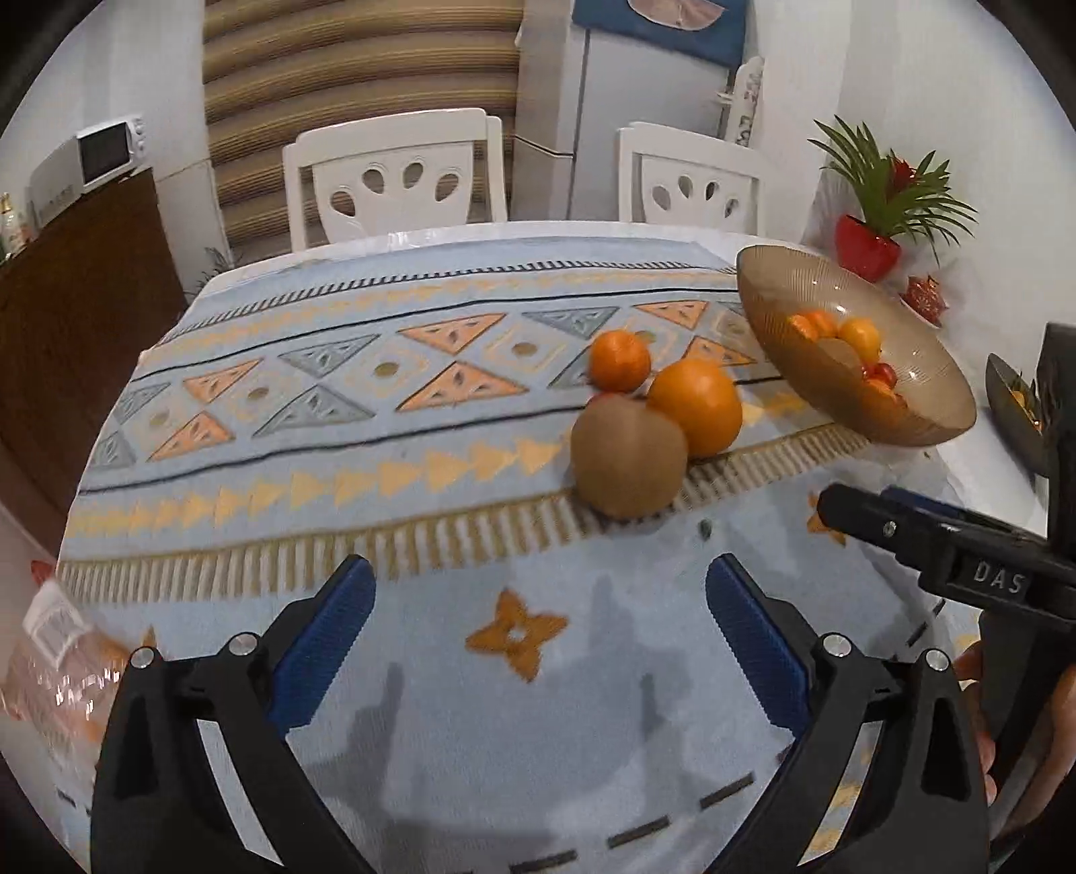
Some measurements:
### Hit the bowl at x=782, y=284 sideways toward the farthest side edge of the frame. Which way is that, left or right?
left

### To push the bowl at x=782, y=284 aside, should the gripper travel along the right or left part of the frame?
right

